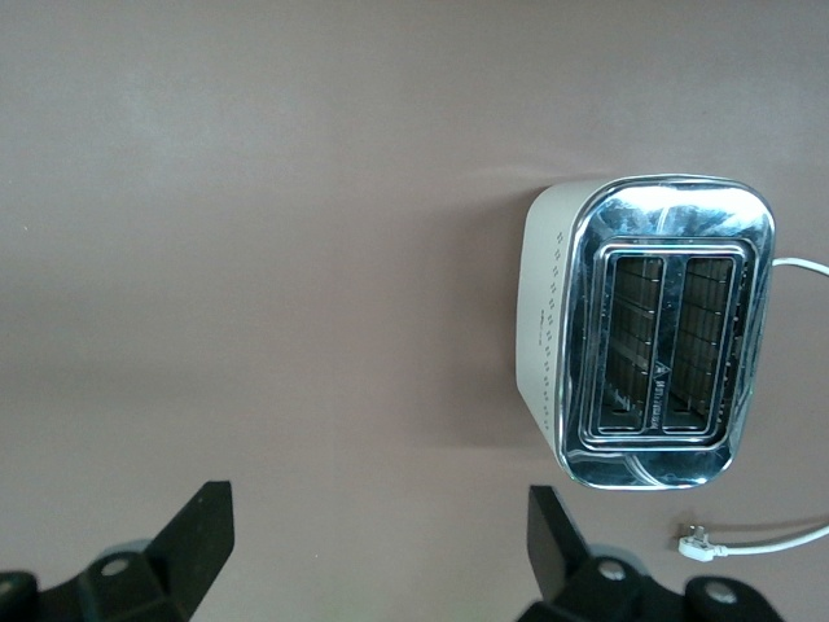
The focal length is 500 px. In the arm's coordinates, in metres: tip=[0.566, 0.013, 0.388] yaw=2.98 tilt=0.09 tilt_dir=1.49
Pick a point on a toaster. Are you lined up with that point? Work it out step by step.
Toaster: at (645, 271)
Spot straight below the gripper: (401, 294)
Error right in the picture ≈ 0.187 m
Error up in the picture ≈ 0.044 m
Picture right, in the arm's axes = (cos(yaw), sin(yaw)) = (cos(2.98), sin(2.98)) = (-0.987, 0.161)
Picture up, in the arm's axes = (-sin(yaw), cos(yaw)) = (-0.161, -0.987)
Move = error right × picture right + error up × picture up = 0.187 × (-0.987, 0.161) + 0.044 × (-0.161, -0.987) = (-0.192, -0.013) m
New position = tip + move = (0.566, 0.013) + (-0.192, -0.013) = (0.374, 0.000) m
Length of the move = √((-0.192)² + (-0.013)²) = 0.192 m
Lined up (within 0.02 m)? 0.192 ≥ 0.02, so no
